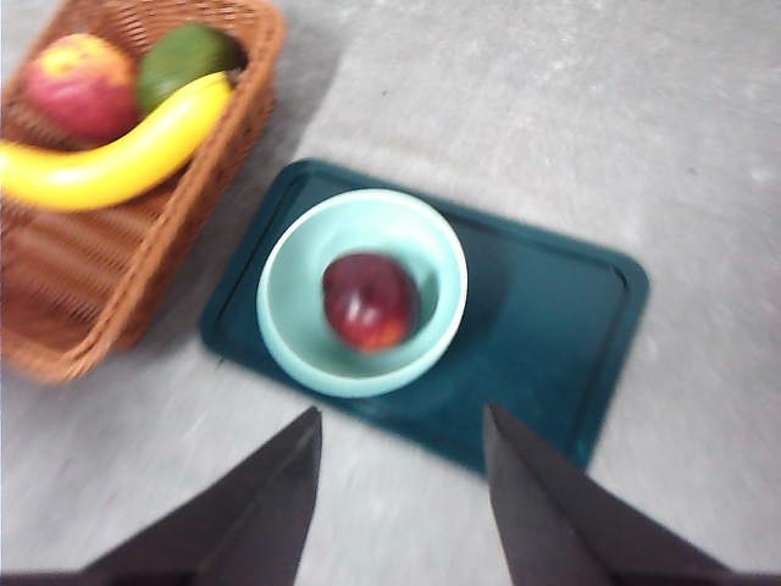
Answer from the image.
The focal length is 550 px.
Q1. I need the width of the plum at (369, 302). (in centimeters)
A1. approx. 5.5 cm

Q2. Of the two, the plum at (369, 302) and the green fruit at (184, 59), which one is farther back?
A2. the green fruit

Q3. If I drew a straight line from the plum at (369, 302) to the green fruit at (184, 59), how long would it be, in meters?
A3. approx. 0.221 m

